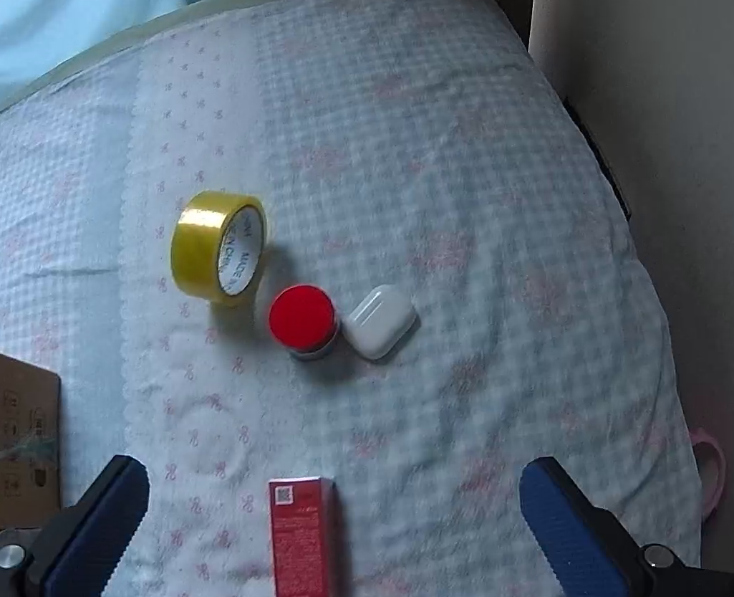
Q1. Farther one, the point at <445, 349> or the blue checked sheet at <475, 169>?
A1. I think the blue checked sheet at <475, 169>.

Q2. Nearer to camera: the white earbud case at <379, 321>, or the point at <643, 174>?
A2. The white earbud case at <379, 321>, by the look of it.

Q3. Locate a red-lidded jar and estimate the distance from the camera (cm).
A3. <303, 320>, 33.4 cm

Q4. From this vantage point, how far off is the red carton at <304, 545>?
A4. That's 27.0 cm.

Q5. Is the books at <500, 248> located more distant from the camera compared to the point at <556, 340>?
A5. No books in view, so I can't say.

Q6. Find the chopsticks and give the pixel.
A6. I can't spot any chopsticks.

